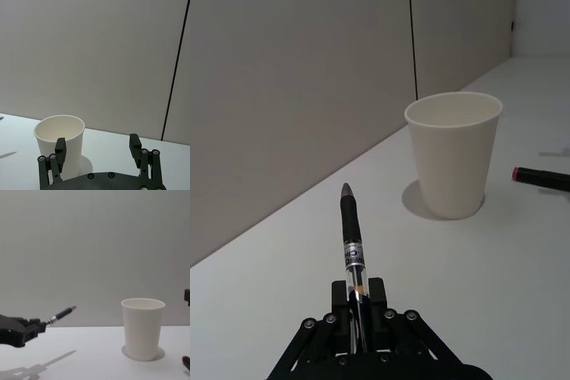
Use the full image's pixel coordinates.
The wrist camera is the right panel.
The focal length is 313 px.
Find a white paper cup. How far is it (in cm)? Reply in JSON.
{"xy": [455, 152], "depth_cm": 27.0}
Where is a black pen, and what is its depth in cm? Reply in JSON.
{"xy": [351, 237], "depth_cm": 17.8}
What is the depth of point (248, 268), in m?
0.299
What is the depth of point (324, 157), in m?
0.436
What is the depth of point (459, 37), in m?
0.593
